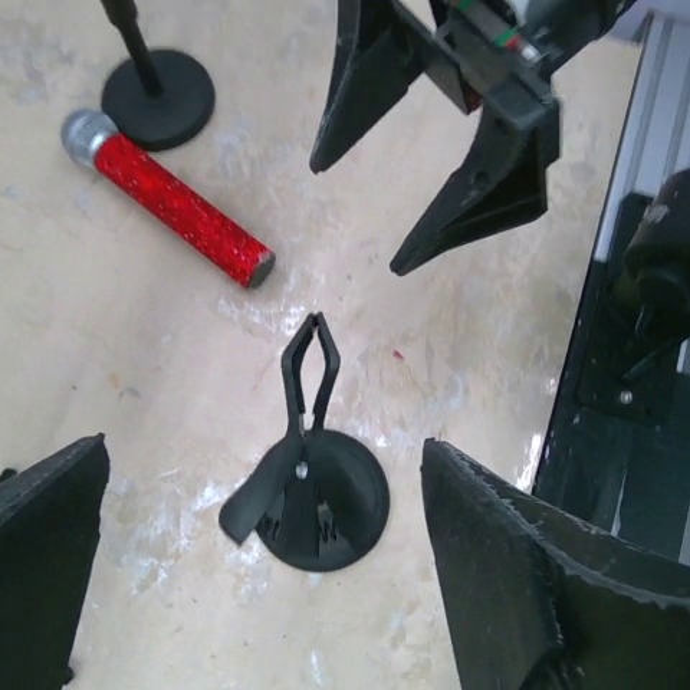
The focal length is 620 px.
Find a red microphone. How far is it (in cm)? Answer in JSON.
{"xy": [98, 147], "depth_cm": 54.1}
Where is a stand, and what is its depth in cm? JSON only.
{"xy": [158, 94], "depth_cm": 57.8}
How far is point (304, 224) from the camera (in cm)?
55.6
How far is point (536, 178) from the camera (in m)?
0.268
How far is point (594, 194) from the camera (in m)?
0.552
